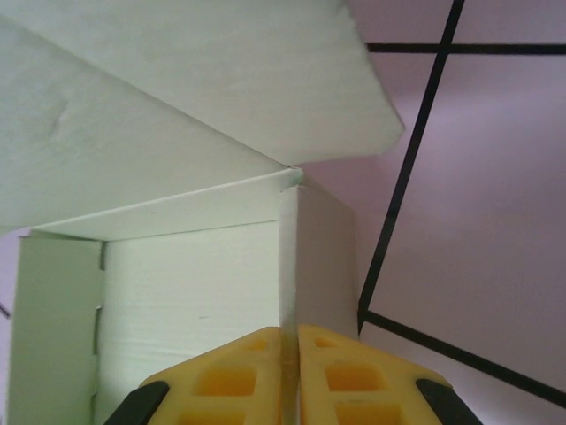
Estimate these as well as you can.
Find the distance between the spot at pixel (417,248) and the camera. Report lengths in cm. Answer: 11.9
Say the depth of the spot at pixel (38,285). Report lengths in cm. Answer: 16.7
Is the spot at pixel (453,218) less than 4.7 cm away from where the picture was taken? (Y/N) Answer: N
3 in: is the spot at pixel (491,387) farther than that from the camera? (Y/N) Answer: Y
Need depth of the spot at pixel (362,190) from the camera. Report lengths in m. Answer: 0.132
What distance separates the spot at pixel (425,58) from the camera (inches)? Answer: 5.1
